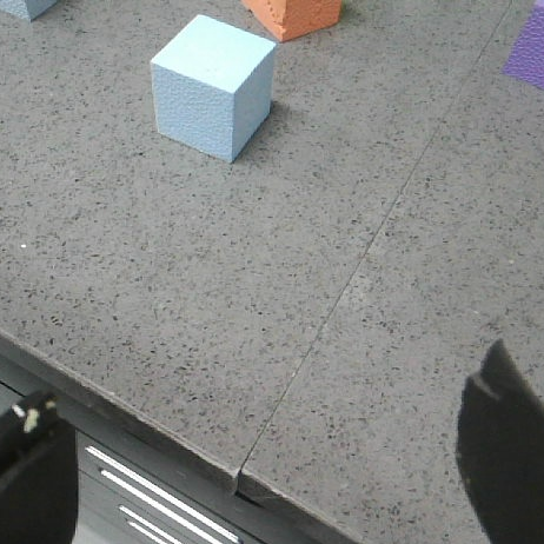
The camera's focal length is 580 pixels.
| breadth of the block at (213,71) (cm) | 9.0 |
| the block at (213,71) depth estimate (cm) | 35.8 |
